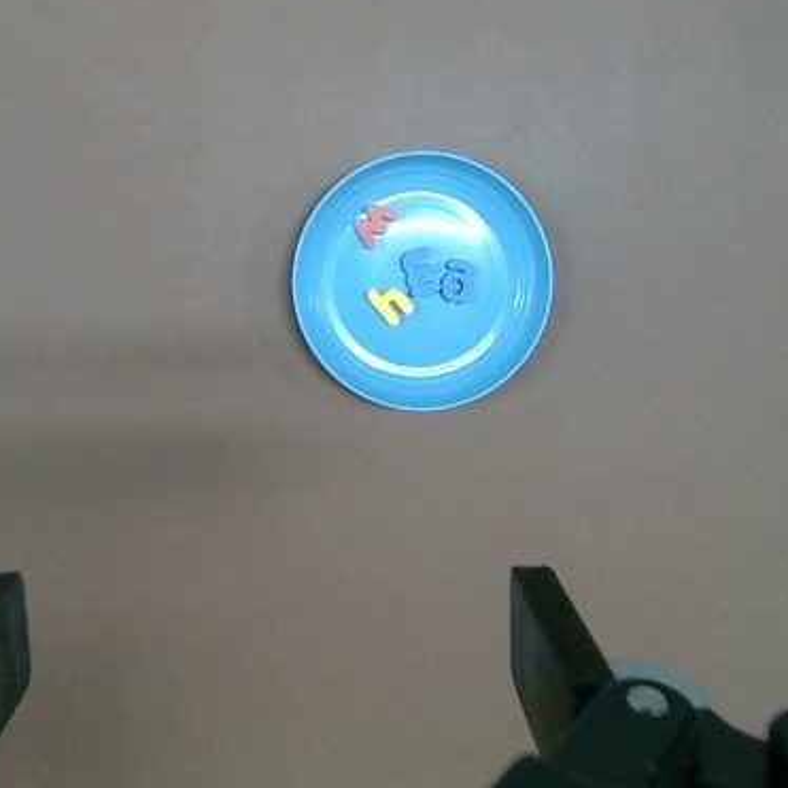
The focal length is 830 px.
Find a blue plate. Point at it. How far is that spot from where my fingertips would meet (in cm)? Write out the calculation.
Where the fingertips would meet: pixel (271, 581), depth ≈ 16.4 cm
Blue plate: pixel (421, 266), depth ≈ 64.2 cm
Forward = object depth - fingertip depth = 64.2 - 16.4 = 47.8 cm
Right of the fingertips ≈ 8.6 cm
Down from the fingertips ≈ -7.2 cm
Distance = √(forward² + right² + down²) = √(47.8² + 8.6² + (-7.2)²) = 49.1 cm
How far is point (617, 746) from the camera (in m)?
0.10
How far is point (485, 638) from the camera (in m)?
0.66
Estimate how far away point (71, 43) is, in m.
0.63
